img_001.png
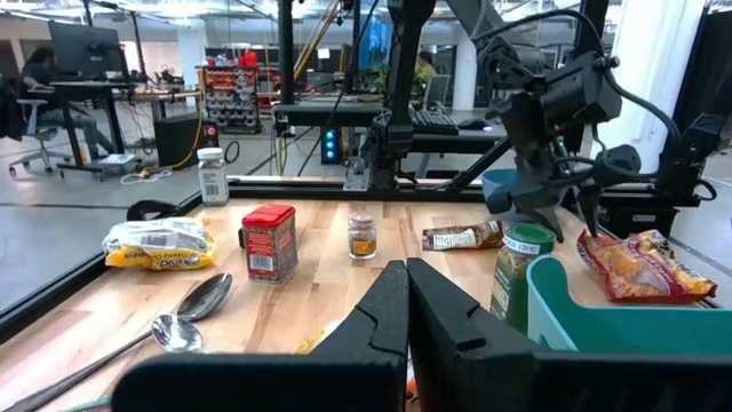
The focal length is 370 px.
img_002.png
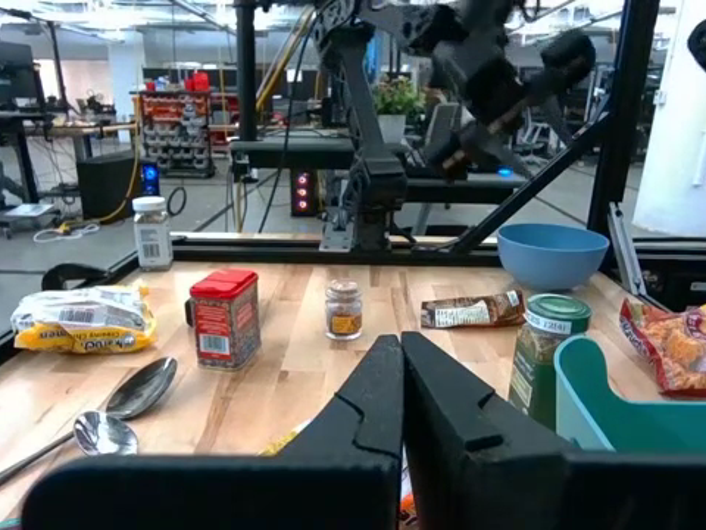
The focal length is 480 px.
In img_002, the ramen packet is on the left.
